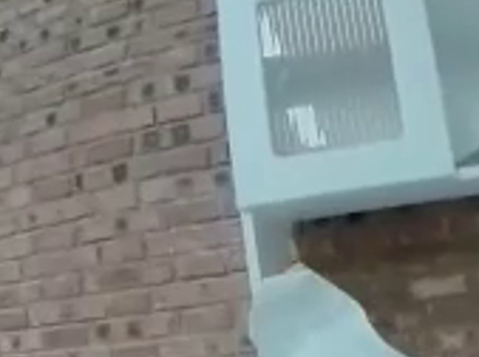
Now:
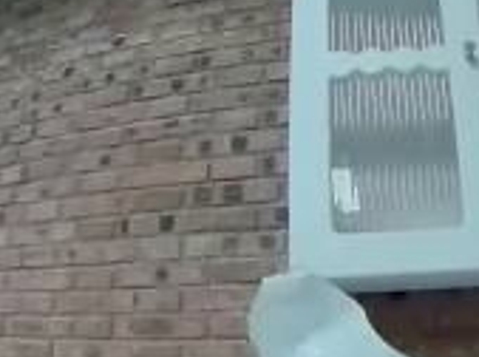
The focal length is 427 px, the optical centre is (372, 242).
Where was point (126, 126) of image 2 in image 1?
[67, 80]
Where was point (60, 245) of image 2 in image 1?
[19, 210]
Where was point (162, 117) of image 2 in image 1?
[102, 66]
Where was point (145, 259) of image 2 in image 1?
[104, 211]
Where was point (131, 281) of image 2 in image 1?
[93, 236]
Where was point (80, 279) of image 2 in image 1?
[44, 241]
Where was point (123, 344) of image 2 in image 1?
[94, 298]
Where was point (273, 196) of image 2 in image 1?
[221, 132]
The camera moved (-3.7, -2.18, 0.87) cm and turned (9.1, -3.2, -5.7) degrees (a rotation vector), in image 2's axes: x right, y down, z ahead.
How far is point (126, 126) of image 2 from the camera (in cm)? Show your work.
Same point in image 1: (67, 80)
Lens distortion: too large to triangulate
Depth by eye ≈ 90.3 cm
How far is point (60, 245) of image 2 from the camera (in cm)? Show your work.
Same point in image 1: (19, 210)
Lens distortion: too large to triangulate
Depth by eye ≈ 86.2 cm
